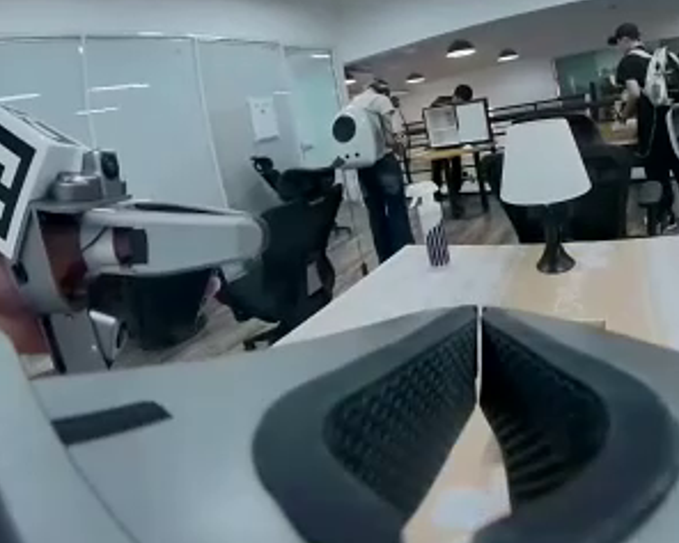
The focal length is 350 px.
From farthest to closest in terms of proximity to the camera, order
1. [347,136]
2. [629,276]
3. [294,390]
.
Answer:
[347,136] > [629,276] > [294,390]

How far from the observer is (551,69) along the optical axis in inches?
148.52

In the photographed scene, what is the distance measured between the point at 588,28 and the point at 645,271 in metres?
4.94

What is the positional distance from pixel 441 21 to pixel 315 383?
438.8 cm

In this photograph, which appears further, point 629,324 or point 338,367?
point 629,324

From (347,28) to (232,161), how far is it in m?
2.45

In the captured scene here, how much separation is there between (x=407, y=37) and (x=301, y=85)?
147.7 cm

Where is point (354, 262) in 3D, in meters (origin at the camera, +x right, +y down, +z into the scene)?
(0.130, -0.080, 3.305)

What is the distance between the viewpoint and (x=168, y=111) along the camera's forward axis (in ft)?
10.32

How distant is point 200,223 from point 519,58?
549.4 centimetres

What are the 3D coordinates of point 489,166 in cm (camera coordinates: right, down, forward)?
(49.0, -33.9, 105.9)

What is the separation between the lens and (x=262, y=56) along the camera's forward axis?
3.66 meters

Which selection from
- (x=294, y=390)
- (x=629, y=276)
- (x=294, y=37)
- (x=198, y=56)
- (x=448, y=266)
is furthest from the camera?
(x=294, y=37)

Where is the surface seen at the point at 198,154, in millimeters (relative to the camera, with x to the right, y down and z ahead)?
(-1417, -1028, 3429)

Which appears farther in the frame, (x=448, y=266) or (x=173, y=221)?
(x=448, y=266)

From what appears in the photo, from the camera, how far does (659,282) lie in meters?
0.52

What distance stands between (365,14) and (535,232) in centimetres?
426.1

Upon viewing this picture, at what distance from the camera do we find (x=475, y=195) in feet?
13.47

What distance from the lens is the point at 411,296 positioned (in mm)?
871

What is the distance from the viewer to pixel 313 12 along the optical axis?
3962mm

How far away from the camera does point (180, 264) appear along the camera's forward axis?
21.7 cm

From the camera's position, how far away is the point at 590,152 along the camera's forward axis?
2.462 feet

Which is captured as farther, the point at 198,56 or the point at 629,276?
the point at 198,56
